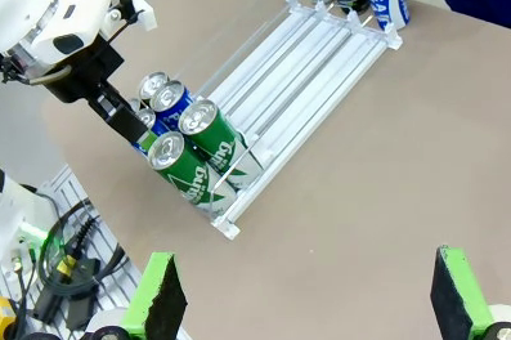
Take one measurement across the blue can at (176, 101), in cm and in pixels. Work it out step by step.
Real size ≈ 5.1 cm
Edges: (159, 119), (187, 91)
Apparent size = √((187 - 159)² + (119 - 91)²) = 40 px
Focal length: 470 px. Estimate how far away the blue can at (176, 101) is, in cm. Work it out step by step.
Depth = focal length × real size / apparent size = 470 × 5.1 / 40 = 59.9 cm
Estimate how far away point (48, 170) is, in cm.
235.7
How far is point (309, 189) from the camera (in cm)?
59.1
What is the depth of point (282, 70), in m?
0.738
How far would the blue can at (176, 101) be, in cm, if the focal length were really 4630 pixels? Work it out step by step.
Depth = focal length × real size / apparent size = 4630 × 5.1 / 40 = 590.3 cm
